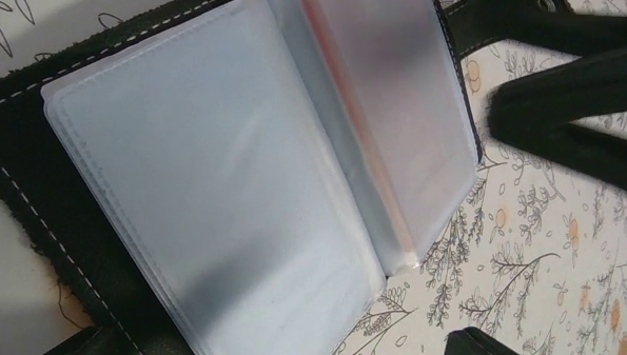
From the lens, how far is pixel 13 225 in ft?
0.271

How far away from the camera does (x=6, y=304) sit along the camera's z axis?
3.22 inches

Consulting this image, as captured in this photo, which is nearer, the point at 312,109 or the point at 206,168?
the point at 206,168

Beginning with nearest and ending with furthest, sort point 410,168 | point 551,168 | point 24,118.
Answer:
point 24,118 < point 410,168 < point 551,168

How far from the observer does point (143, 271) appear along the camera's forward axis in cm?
9.0

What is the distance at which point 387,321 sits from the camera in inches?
6.36

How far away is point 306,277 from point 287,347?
1.8cm

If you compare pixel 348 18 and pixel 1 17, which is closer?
pixel 1 17

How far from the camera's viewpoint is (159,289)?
92mm

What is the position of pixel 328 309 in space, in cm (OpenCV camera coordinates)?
(0.4, 3.7, 12.7)

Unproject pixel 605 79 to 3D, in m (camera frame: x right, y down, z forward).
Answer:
(0.060, -0.020, 0.099)

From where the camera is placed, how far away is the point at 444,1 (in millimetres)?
186

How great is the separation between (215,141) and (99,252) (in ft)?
0.111

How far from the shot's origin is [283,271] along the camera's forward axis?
11.5 centimetres

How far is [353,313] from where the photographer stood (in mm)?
135

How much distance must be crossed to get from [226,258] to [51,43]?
0.191ft

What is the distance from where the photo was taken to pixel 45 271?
0.087 m

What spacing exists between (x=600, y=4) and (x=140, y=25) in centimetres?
32.2

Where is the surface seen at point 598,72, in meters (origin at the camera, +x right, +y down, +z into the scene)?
(0.059, -0.022, 0.100)

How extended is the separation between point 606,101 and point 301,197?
0.231 ft

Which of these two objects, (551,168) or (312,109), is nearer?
(312,109)

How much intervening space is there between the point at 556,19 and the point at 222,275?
12.5cm

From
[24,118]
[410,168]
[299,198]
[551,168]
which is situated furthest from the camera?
[551,168]
